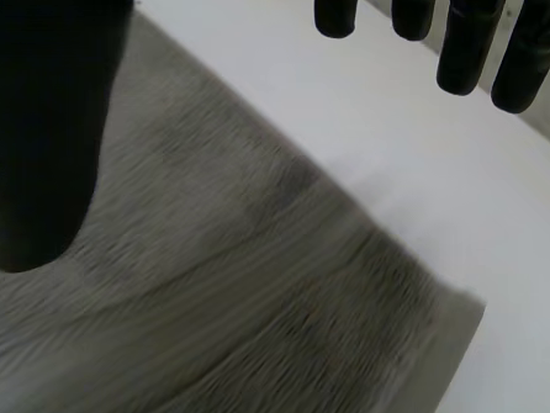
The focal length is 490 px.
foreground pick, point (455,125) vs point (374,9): point (455,125)
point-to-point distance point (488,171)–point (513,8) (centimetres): 20
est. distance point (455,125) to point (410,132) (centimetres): 7
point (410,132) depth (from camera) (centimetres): 40
